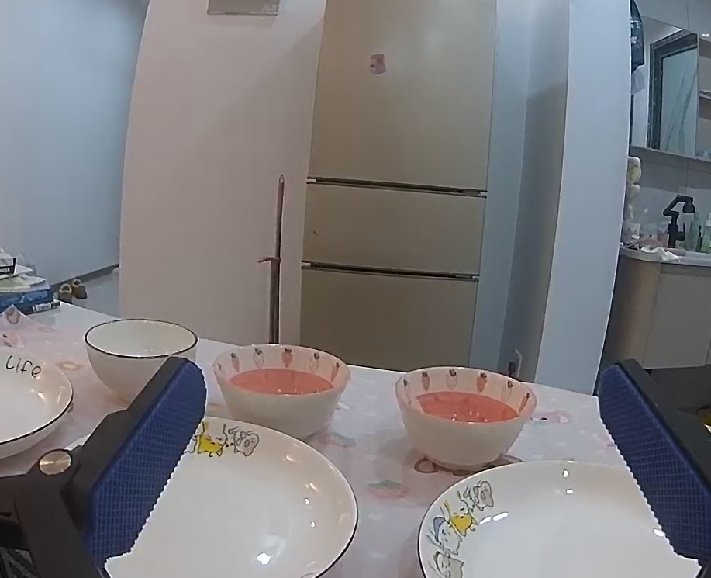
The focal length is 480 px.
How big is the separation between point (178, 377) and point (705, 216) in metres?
2.281

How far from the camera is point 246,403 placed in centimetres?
36.8

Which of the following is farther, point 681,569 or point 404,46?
point 404,46

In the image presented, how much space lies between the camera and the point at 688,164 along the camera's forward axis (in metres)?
1.680

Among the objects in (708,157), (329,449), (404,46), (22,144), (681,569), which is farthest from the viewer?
(22,144)

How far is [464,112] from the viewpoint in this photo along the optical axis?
1.264m

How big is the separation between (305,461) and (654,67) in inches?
85.36

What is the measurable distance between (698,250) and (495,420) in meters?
1.926

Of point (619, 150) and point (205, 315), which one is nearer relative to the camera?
point (619, 150)

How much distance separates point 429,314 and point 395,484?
1050mm

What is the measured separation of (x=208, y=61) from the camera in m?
1.755

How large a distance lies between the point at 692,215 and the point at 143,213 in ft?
7.791

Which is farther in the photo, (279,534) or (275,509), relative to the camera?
(275,509)

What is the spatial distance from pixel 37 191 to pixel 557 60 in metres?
3.148

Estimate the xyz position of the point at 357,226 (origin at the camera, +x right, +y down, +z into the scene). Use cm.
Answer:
(0.6, -17.8, 135.0)

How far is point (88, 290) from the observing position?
328.0 cm

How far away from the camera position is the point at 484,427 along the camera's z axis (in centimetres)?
34.1

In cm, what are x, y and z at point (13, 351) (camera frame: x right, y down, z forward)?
(-35.9, 7.9, 40.3)

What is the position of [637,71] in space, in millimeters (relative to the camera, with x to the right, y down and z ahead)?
(1086, -815, 1462)

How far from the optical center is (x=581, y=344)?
1.461 meters

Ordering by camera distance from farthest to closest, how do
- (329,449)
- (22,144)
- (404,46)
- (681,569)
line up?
(22,144) > (404,46) > (329,449) > (681,569)

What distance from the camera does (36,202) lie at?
105.37 inches

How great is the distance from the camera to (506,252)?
184.7cm
